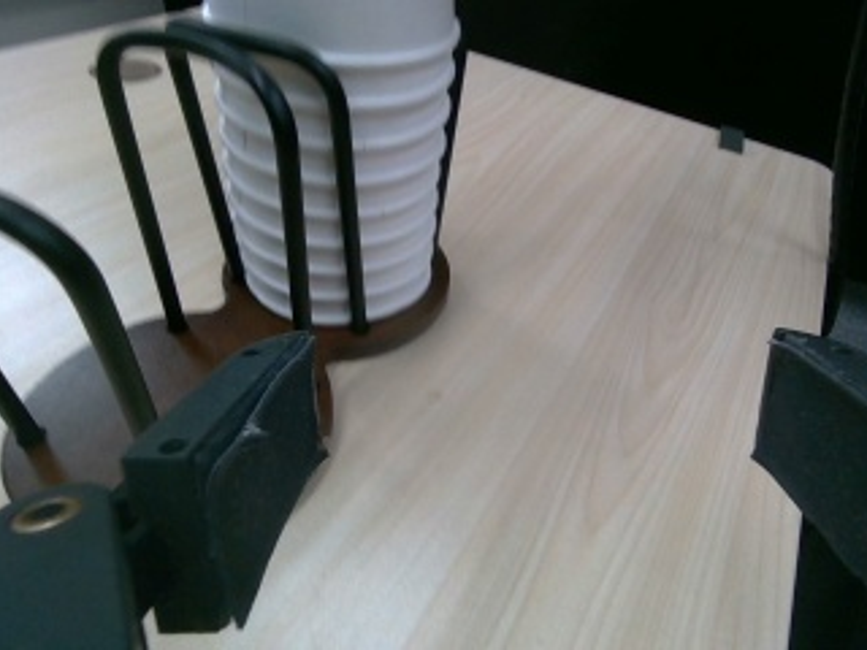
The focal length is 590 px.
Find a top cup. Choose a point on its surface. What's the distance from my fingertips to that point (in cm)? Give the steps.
Where the fingertips would meet: at (536, 358), depth ≈ 11.2 cm
Top cup: at (388, 28), depth ≈ 18.1 cm
Ahead = object depth − fingertip depth = 18.1 − 11.2 = 6.9 cm
Right of the fingertips ≈ -3.9 cm
Down from the fingertips ≈ -9.8 cm
Straight-line distance = √(ahead² + right² + down²) = √(6.9² + (-3.9)² + (-9.8)²) = 12.6 cm
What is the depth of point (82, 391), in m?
0.211
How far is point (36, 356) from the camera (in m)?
0.235
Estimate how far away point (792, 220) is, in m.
0.406
